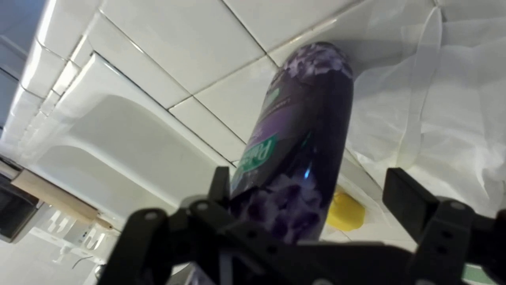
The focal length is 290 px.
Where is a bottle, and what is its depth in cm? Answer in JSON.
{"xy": [285, 176], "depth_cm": 14.3}
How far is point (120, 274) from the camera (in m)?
0.080
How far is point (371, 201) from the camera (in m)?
0.351
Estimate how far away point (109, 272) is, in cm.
8.1
